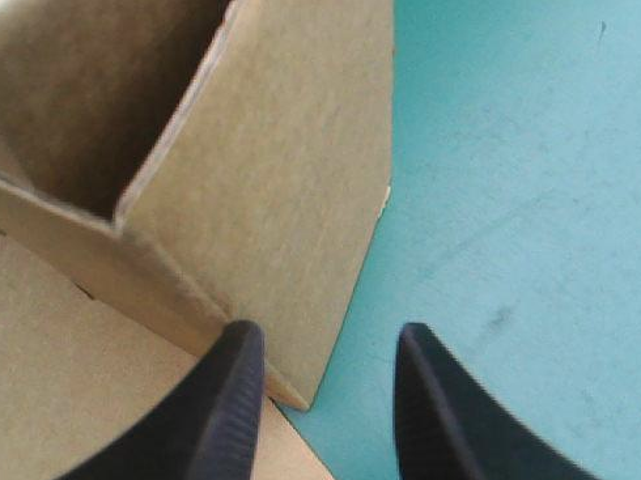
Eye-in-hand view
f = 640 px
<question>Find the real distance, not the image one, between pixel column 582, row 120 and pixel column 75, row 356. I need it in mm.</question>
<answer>About 230 millimeters.</answer>
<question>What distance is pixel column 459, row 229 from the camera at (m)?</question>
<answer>0.265 meters or so.</answer>
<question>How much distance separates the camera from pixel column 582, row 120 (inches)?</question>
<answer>Pixel column 582, row 120 sits about 10.9 inches away.</answer>
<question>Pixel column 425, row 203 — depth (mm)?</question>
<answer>The depth is 269 millimeters.</answer>
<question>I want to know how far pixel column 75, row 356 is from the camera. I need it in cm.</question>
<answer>That's 25.8 centimeters.</answer>
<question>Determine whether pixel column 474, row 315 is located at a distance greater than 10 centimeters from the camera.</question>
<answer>Yes.</answer>
